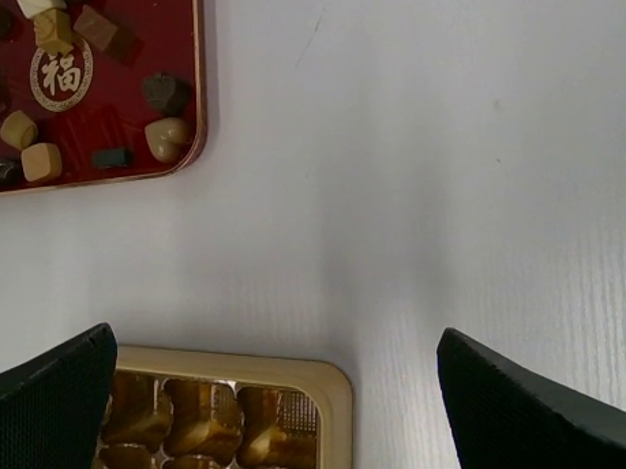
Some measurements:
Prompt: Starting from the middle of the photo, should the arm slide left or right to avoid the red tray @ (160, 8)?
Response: right

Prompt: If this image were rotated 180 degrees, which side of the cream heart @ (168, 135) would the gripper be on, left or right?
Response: left

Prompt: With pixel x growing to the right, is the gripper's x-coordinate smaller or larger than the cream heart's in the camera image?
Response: larger

